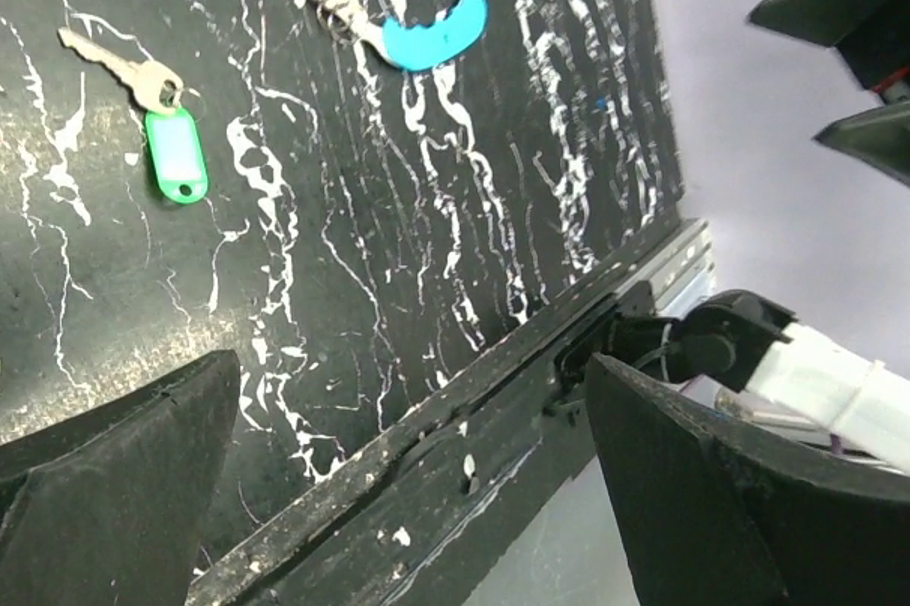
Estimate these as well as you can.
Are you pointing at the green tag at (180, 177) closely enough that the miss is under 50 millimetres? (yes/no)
no

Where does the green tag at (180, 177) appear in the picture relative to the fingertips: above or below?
above

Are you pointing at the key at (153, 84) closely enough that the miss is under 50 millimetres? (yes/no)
no

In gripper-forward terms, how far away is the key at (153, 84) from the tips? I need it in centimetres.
about 16.5 centimetres

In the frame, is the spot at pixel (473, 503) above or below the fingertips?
below

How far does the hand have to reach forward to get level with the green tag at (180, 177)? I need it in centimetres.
about 13.2 centimetres

